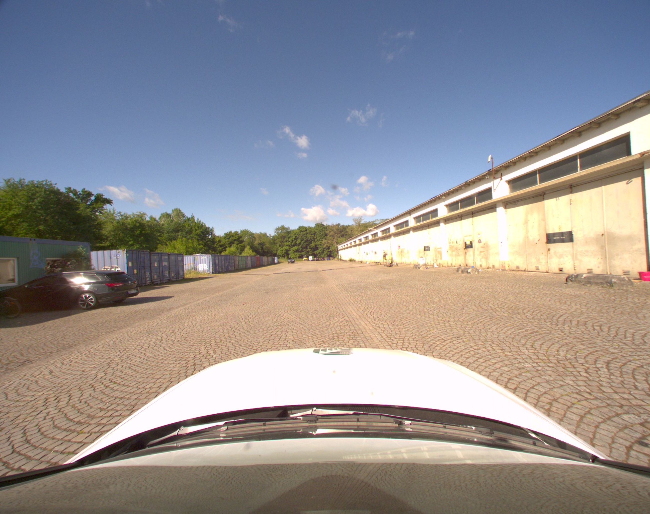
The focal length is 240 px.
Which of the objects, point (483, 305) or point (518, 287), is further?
point (518, 287)

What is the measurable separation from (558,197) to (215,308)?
1446cm

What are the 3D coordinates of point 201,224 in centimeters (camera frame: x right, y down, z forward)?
(-3707, -883, 7054)

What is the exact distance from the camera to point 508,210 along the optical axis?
13.1 m

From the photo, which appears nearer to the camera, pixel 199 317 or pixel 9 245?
pixel 199 317

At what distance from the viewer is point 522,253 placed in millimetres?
12379

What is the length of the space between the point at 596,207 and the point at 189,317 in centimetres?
1452

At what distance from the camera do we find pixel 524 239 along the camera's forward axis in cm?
1219

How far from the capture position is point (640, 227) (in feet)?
26.0

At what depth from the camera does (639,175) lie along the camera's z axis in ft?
25.9

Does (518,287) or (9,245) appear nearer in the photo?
(518,287)

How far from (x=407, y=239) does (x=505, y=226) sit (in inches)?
534

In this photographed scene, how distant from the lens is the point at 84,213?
36.3m

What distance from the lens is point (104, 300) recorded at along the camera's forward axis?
9.24 metres

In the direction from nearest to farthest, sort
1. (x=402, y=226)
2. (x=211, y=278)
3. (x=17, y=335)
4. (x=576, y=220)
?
(x=17, y=335)
(x=576, y=220)
(x=211, y=278)
(x=402, y=226)

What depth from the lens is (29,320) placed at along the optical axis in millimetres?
7530

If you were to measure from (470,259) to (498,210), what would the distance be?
156 inches

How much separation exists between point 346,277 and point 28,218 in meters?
39.5

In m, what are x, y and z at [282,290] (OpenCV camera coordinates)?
(-2.24, 1.65, 11.64)

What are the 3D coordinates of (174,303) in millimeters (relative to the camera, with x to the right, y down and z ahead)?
(-6183, 1891, 9691)

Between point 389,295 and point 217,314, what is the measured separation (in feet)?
18.5

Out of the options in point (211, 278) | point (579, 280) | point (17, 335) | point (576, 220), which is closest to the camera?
point (17, 335)

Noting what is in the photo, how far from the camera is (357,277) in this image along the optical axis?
16868 millimetres
